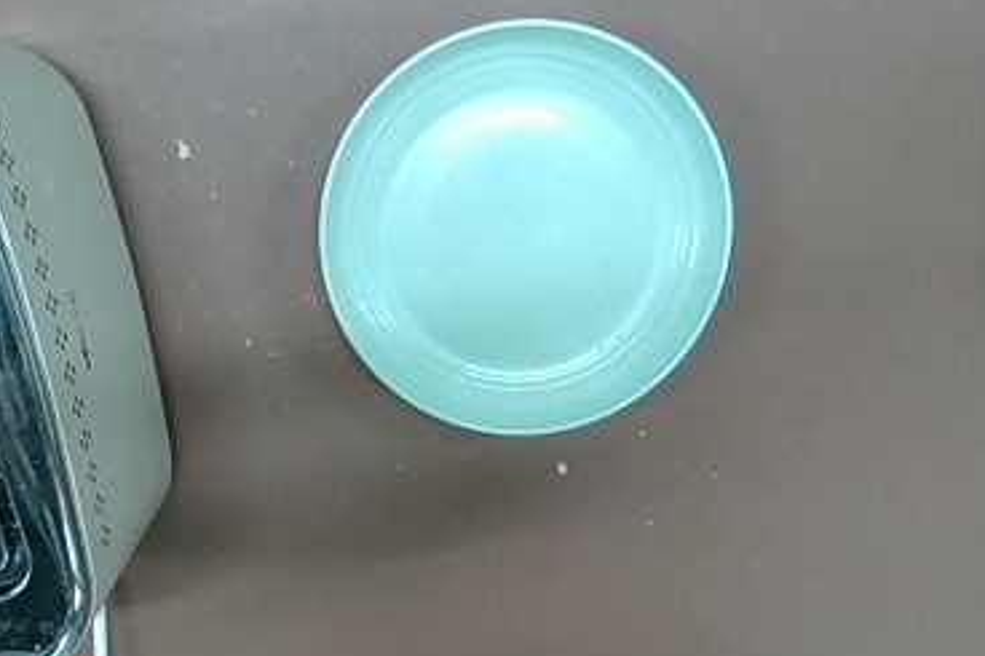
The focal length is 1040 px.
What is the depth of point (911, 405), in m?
0.549
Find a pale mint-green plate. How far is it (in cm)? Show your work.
Position in the image: (525, 202)
Endpoints: (319, 226), (732, 226)
Apparent span = 732 - 319 = 413 px
Real span ≈ 20.0 cm
Distance from the camera = focal length × real span / apparent span = 1040 × 20.0 / 413 = 50.4 cm
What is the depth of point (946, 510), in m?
0.565
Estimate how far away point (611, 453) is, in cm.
55.5
